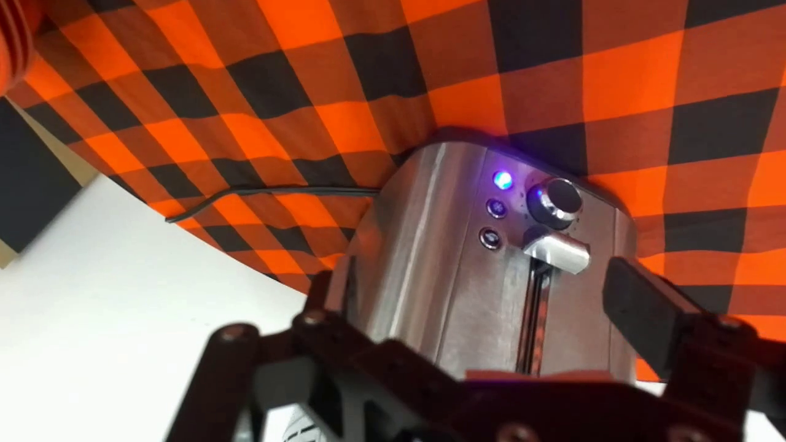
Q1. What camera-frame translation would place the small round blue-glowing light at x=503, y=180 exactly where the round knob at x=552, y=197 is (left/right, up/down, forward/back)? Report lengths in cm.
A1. right: 2.0, down: 0.9 and back: 1.3

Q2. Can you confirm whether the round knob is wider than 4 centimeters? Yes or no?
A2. no

